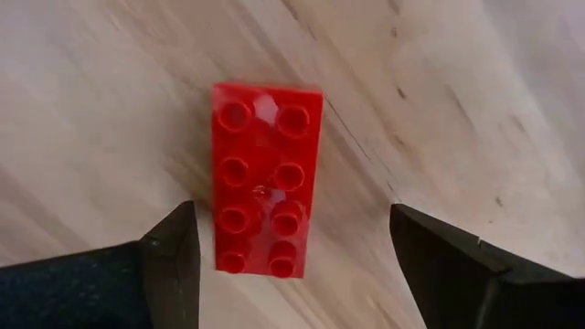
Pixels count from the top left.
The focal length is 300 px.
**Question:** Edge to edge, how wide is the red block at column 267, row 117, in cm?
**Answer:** 3.2

